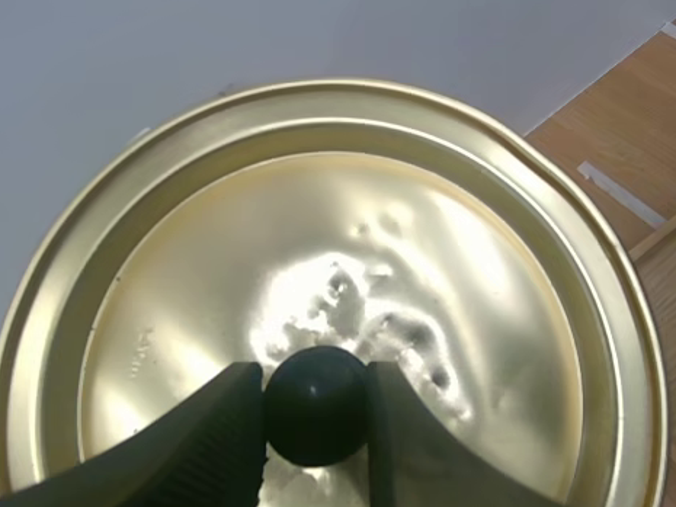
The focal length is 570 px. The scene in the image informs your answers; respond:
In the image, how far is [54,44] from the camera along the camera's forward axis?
0.249 m

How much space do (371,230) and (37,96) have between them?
187mm

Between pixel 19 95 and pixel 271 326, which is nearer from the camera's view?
pixel 271 326

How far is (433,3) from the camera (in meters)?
0.349

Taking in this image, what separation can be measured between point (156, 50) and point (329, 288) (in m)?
0.180

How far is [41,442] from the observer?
0.492 feet

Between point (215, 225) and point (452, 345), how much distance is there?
0.248ft

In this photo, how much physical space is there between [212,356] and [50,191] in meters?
0.187

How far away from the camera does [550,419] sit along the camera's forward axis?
0.147 m

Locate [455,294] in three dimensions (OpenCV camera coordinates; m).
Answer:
(0.033, 0.011, 0.156)

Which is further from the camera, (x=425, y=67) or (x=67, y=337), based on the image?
(x=425, y=67)

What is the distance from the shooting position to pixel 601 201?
0.450m

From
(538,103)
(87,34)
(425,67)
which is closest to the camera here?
(87,34)

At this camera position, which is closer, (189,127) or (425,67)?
(189,127)

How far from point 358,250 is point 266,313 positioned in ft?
0.102

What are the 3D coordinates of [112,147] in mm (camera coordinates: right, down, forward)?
(-116, -55, 299)

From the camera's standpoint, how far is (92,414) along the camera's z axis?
16.0cm

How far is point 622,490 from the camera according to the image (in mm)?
133

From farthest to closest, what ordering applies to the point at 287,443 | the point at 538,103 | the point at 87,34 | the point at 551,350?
1. the point at 538,103
2. the point at 87,34
3. the point at 551,350
4. the point at 287,443

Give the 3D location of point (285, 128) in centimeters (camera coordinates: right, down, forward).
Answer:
(-1.5, -3.6, 16.3)

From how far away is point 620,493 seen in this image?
5.24 inches

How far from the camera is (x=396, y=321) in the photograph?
15.5 centimetres

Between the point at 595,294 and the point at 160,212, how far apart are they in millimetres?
123
